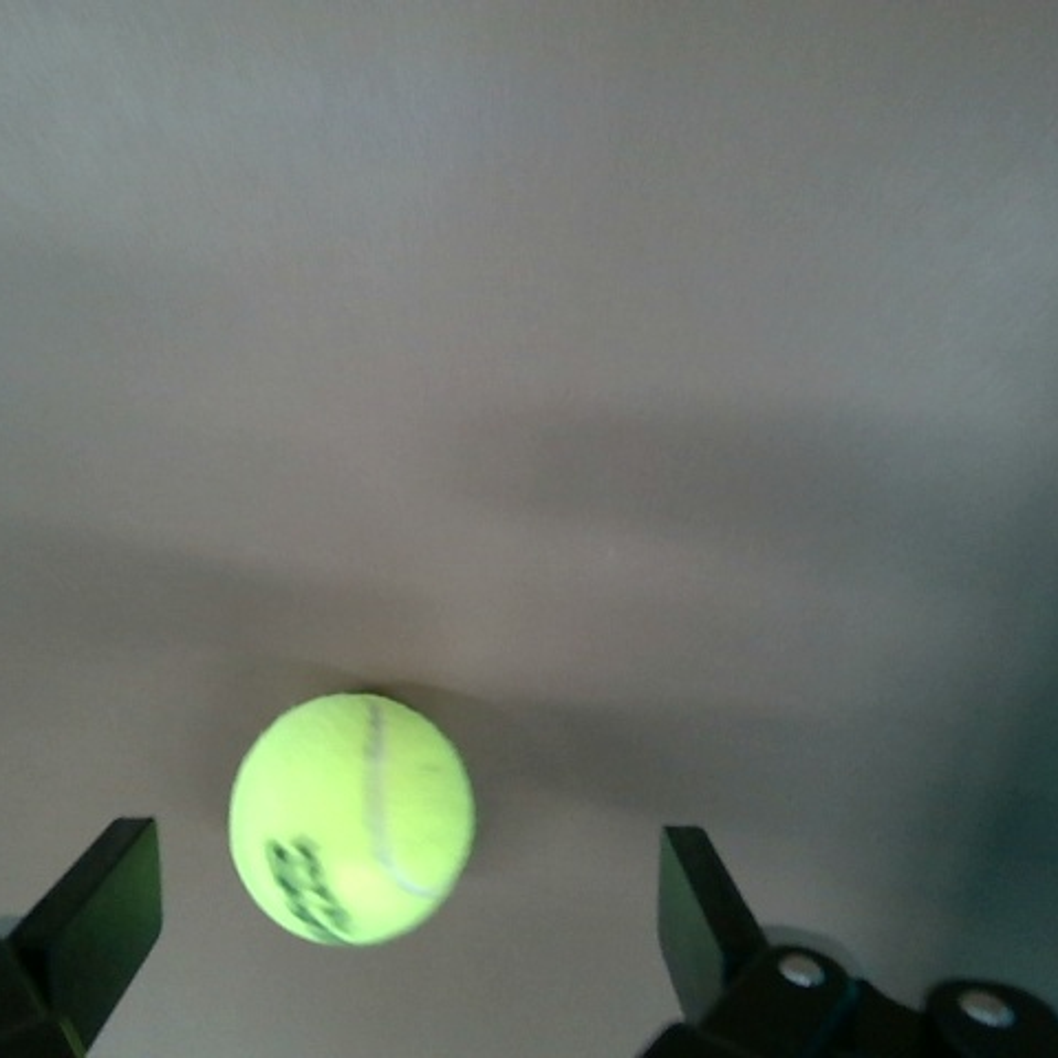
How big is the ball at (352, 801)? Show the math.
Actual size ≈ 6.4 cm
Opposite edges: (352, 693), (352, 944)
Size in pixels = 944 - 693 = 251 px
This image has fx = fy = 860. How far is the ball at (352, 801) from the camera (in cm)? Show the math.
Distance = focal length · actual size / size in pixels = 860 · 6.4 / 251 = 21.9 cm
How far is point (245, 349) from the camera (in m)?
0.24
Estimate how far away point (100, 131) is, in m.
0.23
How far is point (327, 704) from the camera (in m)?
0.24
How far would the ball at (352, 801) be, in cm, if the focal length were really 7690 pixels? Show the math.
Distance = focal length · actual size / size in pixels = 7690 · 6.4 / 251 = 196.1 cm
